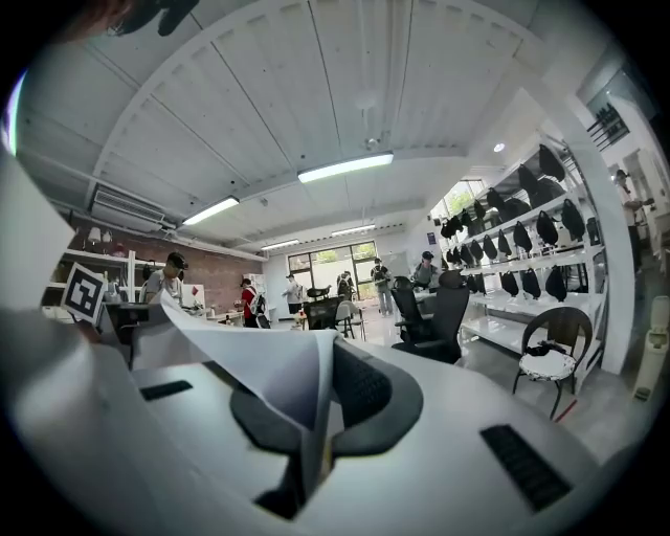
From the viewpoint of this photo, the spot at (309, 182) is 2.41 m away.
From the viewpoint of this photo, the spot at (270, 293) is 5.02 m away.
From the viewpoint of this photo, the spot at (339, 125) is 1.42 m away.
